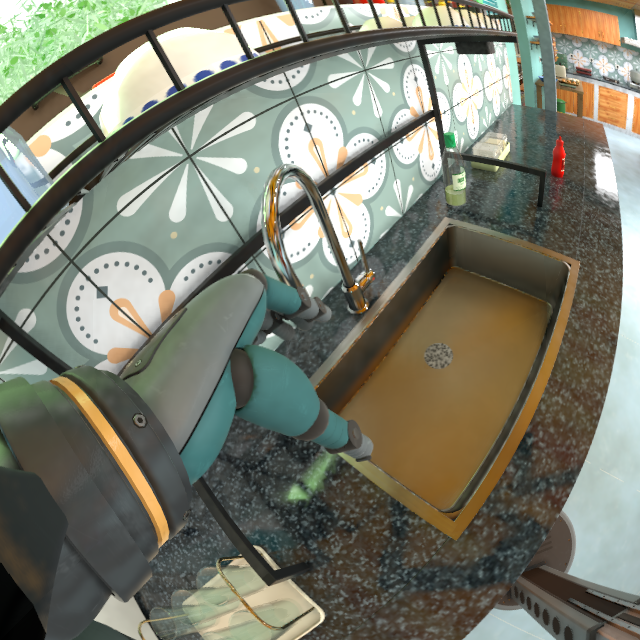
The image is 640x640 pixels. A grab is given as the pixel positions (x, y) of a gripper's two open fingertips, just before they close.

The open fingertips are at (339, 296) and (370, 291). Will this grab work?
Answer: Yes

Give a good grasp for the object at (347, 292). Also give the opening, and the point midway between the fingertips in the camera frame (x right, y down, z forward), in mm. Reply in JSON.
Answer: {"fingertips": [[338, 297], [373, 288]], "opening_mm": 83, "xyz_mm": [82, -62, 658]}

